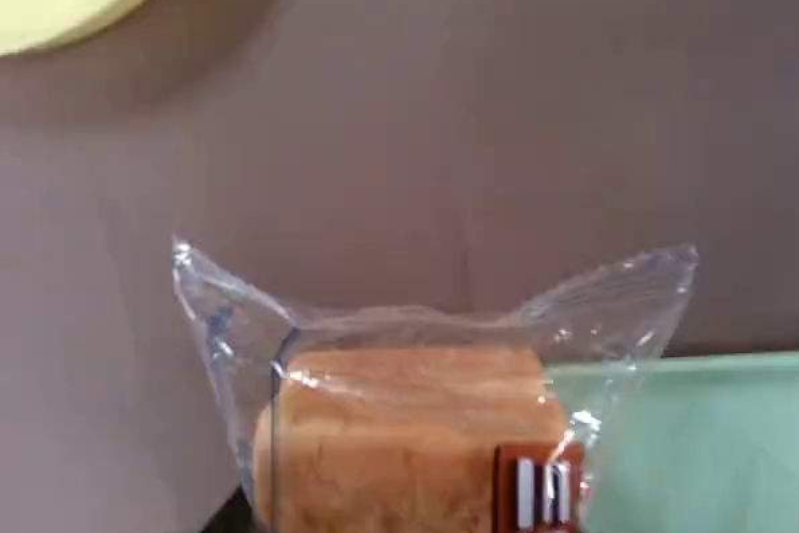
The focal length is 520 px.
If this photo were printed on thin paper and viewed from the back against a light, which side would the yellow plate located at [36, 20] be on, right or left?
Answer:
right
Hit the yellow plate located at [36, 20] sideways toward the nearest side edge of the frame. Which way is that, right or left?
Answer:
left
